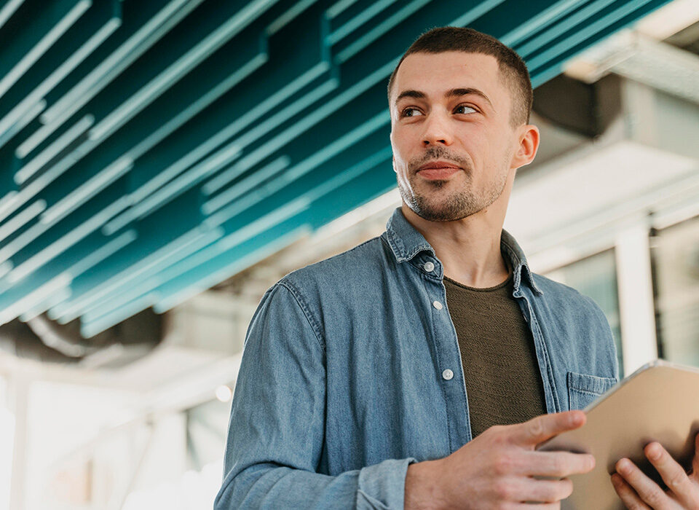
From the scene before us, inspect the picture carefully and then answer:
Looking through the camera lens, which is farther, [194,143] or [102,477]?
[102,477]

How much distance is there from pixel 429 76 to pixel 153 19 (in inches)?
71.8

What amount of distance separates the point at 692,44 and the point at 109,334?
4.48 metres

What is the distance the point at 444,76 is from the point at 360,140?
7.98 ft

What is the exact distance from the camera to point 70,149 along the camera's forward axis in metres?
3.99

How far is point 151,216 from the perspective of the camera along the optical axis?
4730mm

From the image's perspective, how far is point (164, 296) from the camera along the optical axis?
213 inches

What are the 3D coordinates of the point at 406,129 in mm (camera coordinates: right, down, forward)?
(93, -205, 1462)

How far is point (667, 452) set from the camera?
43.3 inches

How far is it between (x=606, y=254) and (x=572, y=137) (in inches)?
43.7

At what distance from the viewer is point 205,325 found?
7.19m

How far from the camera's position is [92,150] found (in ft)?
13.5

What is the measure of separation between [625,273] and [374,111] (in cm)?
174

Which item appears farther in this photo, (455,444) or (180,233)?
(180,233)

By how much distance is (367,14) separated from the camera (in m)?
3.02

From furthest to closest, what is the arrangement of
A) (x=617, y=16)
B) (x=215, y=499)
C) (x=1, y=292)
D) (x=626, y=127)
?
(x=1, y=292) → (x=626, y=127) → (x=617, y=16) → (x=215, y=499)

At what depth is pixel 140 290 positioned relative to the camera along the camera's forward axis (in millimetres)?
5312

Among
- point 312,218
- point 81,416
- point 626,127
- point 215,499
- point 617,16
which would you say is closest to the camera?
point 215,499

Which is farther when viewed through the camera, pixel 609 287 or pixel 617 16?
pixel 609 287

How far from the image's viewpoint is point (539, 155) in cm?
391

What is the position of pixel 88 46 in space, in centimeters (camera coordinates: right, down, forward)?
(-91, -72, 312)

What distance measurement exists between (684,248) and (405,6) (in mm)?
2069

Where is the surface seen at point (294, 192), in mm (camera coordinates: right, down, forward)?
(-260, -294, 4230)
